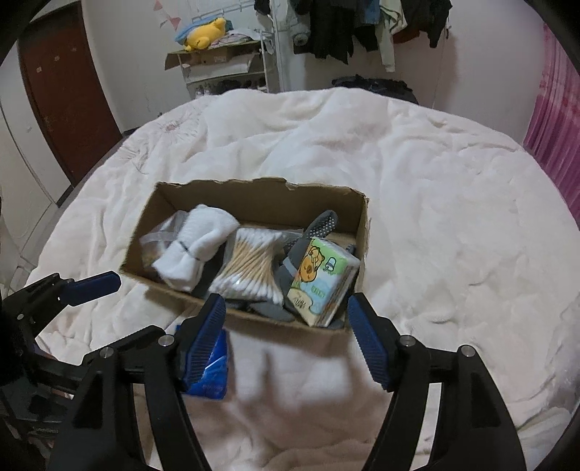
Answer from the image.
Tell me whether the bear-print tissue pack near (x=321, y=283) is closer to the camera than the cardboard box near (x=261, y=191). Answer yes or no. yes
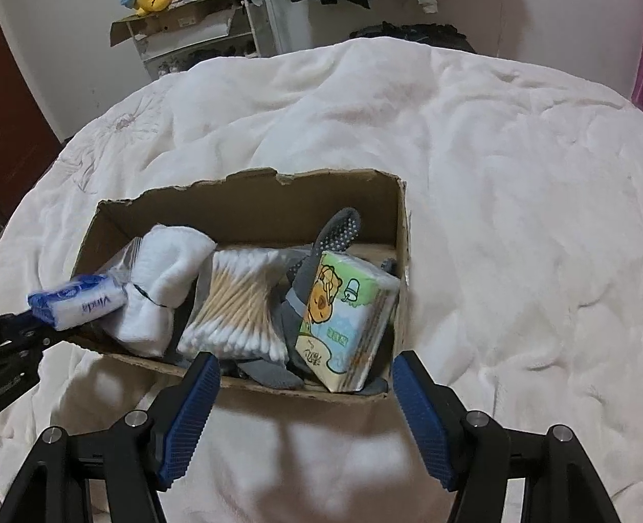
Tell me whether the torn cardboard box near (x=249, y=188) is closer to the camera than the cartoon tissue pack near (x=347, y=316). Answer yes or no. no
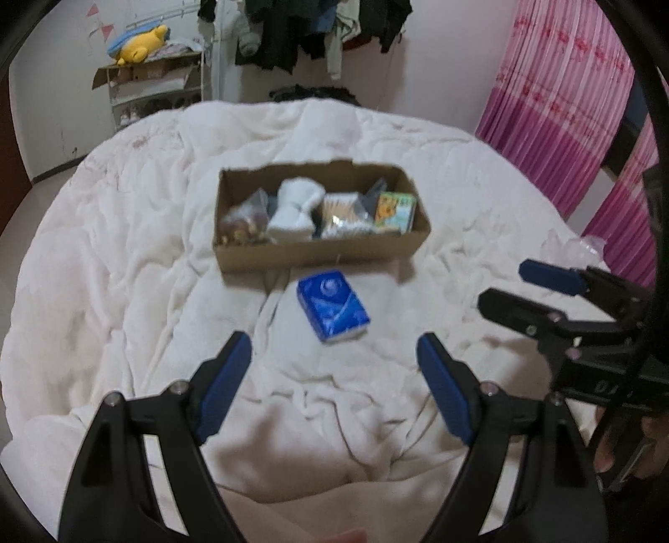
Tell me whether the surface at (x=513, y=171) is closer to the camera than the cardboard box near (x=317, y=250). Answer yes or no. no
